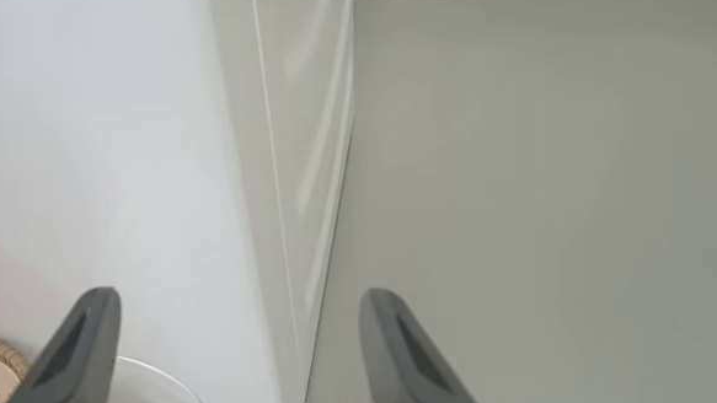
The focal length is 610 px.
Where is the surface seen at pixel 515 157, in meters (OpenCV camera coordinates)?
(0.159, -0.044, 0.693)

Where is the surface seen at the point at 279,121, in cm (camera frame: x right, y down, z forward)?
(-3.9, -4.0, 30.1)

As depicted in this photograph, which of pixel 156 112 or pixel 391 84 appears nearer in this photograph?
pixel 156 112

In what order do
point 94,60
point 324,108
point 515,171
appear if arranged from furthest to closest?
point 515,171, point 324,108, point 94,60

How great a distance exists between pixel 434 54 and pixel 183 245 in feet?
2.158

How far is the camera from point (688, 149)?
27.41 inches

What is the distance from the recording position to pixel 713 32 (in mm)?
876

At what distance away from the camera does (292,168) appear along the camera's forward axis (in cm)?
34.4

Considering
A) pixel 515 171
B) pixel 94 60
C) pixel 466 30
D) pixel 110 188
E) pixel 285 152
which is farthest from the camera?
pixel 466 30

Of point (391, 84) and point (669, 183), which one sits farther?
point (391, 84)

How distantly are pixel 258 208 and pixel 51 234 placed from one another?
103 mm

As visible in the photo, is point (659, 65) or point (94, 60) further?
point (659, 65)

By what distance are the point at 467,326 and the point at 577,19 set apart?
563 millimetres

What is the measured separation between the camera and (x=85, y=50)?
203 mm

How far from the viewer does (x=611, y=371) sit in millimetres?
494

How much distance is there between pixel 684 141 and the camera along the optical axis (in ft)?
2.317

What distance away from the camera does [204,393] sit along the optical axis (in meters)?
0.360

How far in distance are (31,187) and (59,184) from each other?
1.6 cm

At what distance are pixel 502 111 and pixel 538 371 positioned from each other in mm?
356

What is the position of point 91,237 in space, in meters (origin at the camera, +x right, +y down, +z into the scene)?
(-0.126, 0.016, 0.269)

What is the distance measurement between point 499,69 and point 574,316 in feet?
1.280

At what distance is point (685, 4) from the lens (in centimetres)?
93.7

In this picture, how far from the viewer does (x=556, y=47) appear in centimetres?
86.2
